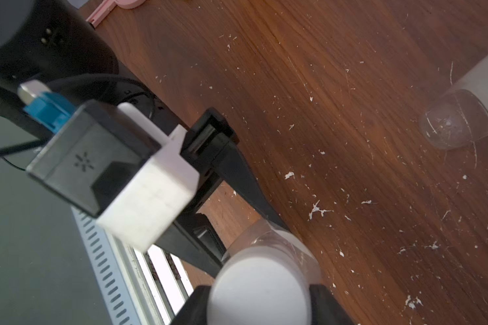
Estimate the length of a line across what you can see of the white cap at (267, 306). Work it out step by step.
True size ≈ 3.7 cm
Edge pixels: (207, 306), (310, 306)
Size in the image = 310 - 207 = 103 px
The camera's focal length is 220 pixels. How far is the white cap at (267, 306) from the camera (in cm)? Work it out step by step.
Depth = focal length × true size / size in the image = 220 × 3.7 / 103 = 7.9 cm
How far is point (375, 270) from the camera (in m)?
0.277
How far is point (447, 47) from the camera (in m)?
0.323
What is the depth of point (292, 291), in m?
0.079
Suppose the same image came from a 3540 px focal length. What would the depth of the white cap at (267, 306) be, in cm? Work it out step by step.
Depth = focal length × true size / size in the image = 3540 × 3.7 / 103 = 127.2 cm
